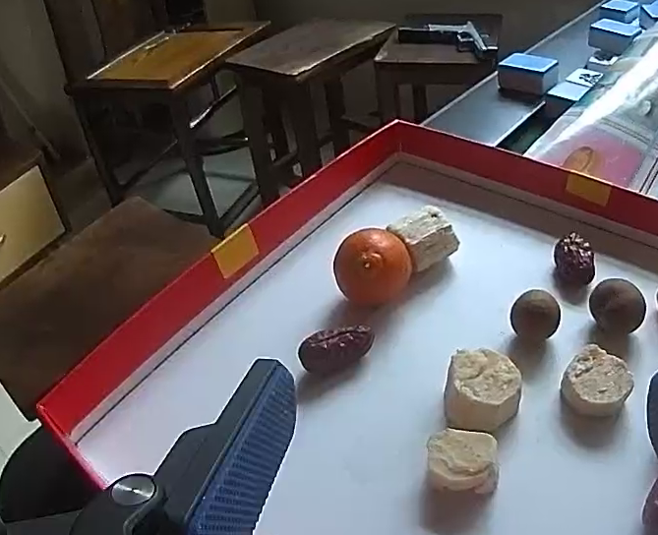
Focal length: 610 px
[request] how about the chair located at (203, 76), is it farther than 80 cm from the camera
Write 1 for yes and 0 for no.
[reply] 1
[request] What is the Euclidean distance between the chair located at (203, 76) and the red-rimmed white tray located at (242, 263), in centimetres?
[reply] Around 116.3 cm, point to point.
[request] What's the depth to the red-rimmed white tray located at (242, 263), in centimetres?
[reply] Looks like 30.0 cm.
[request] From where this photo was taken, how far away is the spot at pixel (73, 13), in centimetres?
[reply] About 141.2 cm.
